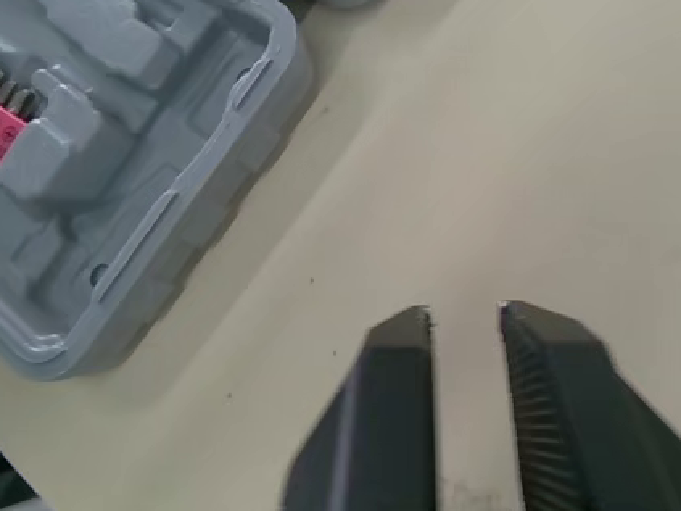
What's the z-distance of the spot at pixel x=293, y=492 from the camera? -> 0.067 metres
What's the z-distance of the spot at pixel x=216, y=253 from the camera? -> 0.186 metres
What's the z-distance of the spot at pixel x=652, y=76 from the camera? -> 0.155 metres
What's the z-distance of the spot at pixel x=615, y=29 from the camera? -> 0.161 metres
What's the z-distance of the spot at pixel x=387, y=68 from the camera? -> 0.181 metres
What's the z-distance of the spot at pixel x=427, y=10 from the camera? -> 0.180 metres
